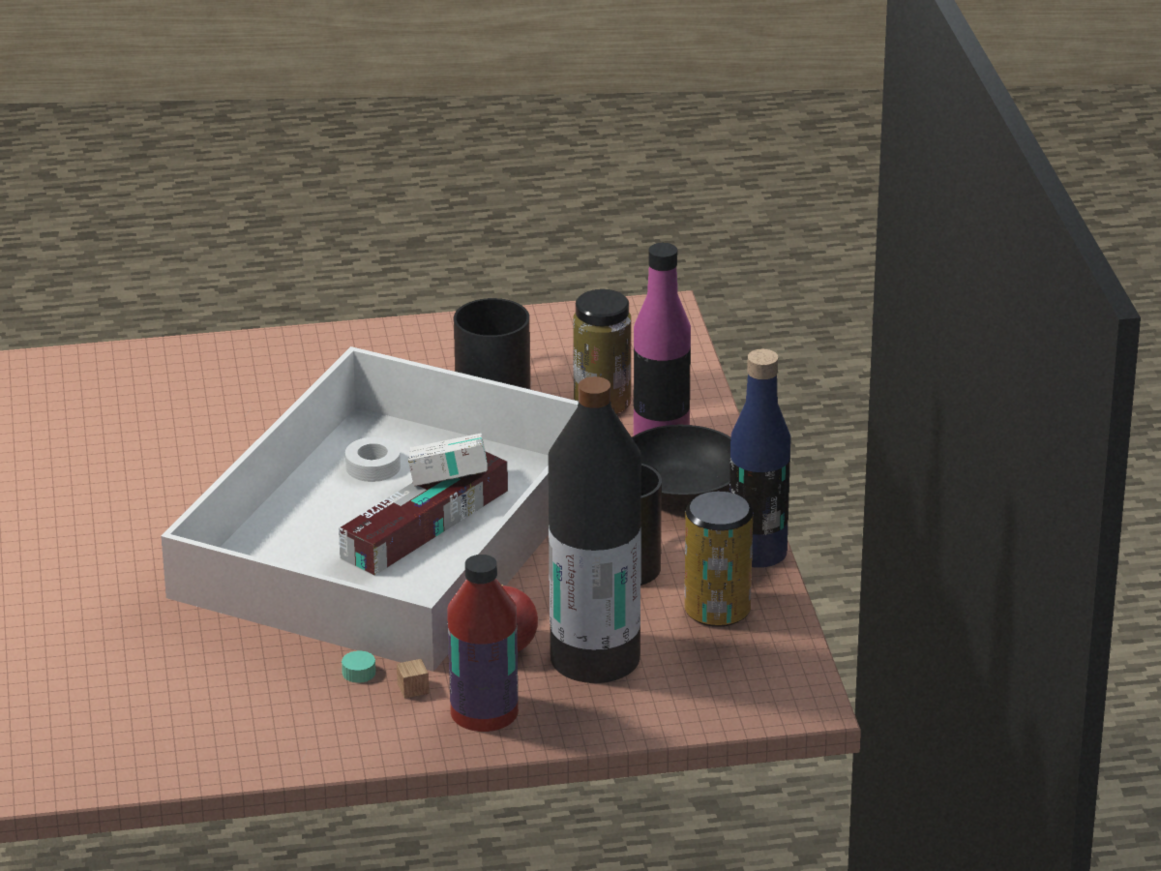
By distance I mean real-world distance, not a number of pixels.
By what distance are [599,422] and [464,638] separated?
0.237 meters

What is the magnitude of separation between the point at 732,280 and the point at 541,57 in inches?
30.24

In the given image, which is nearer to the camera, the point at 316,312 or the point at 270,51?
the point at 316,312

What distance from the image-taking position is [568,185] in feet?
20.672

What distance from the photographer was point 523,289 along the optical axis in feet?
19.655

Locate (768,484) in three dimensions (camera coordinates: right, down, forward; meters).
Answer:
(0.188, 0.049, 3.565)

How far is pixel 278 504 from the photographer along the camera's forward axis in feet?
12.186

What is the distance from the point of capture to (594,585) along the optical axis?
3.391 m

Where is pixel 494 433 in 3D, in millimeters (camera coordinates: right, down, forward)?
(-91, -3, 3809)

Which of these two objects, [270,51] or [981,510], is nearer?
[981,510]

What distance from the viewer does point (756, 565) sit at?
3.617m

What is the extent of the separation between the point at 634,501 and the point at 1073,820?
54.6 centimetres

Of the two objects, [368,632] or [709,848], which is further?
[709,848]

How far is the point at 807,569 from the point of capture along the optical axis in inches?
208.23

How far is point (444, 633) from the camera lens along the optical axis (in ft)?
11.397

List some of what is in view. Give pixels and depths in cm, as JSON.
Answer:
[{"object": "box", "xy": [447, 460], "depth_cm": 366.1}, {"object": "can", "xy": [718, 558], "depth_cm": 348.3}]

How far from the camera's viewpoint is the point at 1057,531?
3446 millimetres

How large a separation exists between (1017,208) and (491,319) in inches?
25.94
